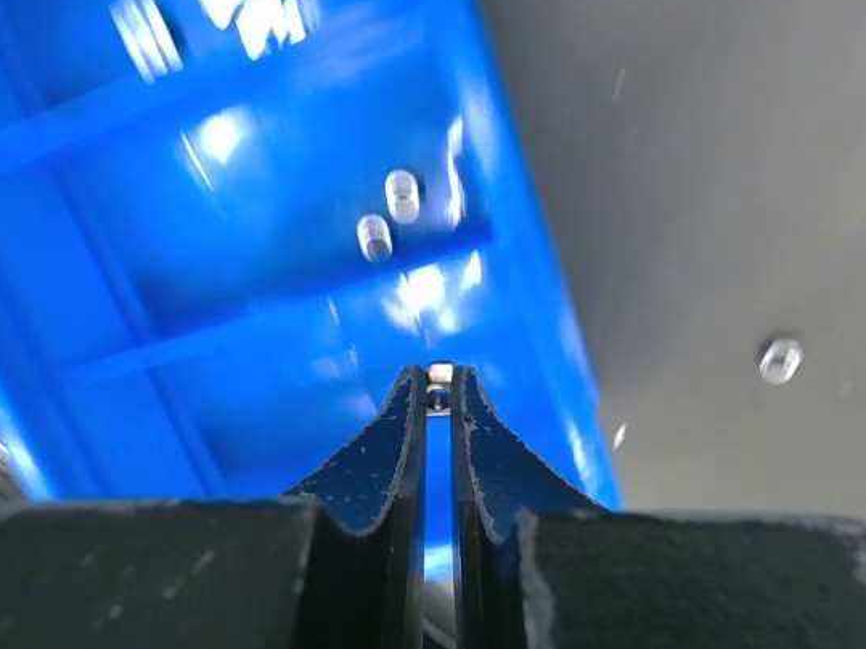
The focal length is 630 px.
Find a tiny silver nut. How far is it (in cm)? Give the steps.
Location: (781, 355)
Opposite edges: (770, 383), (788, 338)
Apparent size = √((788 − 770)² + (383 − 338)²) = 48 px
True size ≈ 1.9 cm
Depth = focal length × true size ÷ apparent size = 630 × 1.9 ÷ 48 = 24.9 cm
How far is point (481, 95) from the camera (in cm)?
15.5
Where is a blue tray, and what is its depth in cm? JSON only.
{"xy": [174, 323], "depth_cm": 28.0}
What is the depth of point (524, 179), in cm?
16.1
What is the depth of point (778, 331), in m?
0.242
